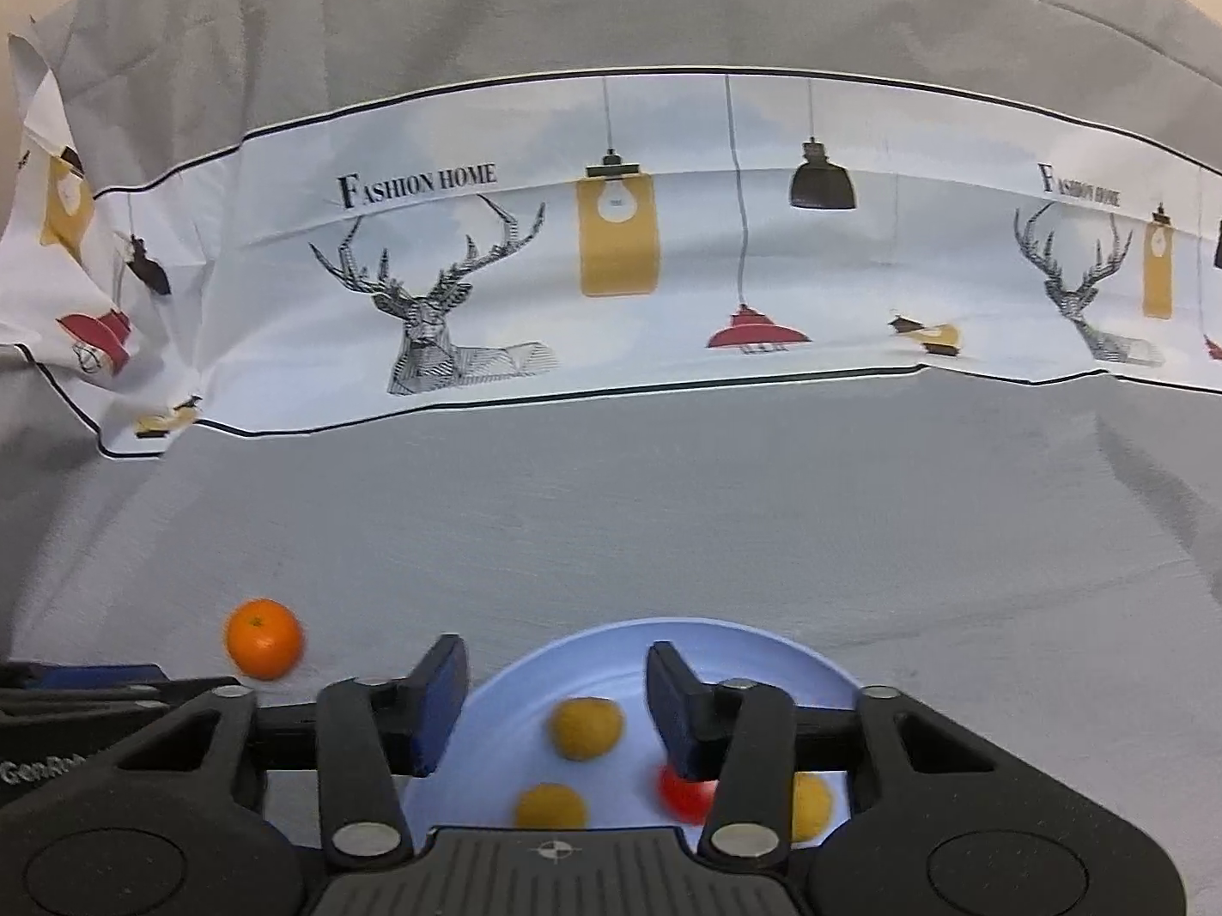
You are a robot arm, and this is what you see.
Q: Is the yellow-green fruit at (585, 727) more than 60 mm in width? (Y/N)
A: N
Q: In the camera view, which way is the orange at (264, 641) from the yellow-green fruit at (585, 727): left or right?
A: Left
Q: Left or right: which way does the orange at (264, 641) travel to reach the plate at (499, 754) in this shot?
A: Right
